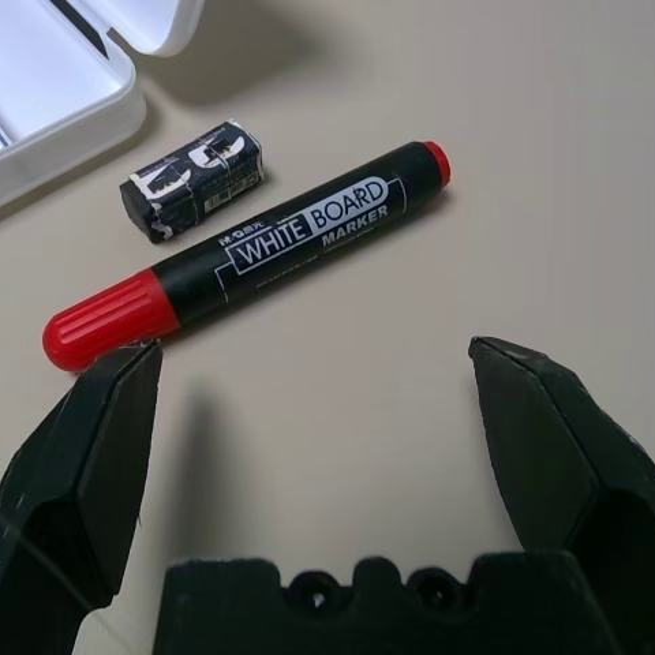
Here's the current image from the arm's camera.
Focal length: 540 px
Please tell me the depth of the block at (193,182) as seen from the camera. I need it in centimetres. I'd estimate 15.4 centimetres.
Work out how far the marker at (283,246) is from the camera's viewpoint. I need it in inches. Depth: 5.6 inches.
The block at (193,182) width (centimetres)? Close to 2.1 centimetres.
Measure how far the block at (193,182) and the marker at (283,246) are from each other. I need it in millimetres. They're about 35 millimetres apart.
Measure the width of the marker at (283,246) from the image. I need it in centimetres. I'd say 1.8 centimetres.
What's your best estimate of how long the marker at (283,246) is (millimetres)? I'd say 124 millimetres.
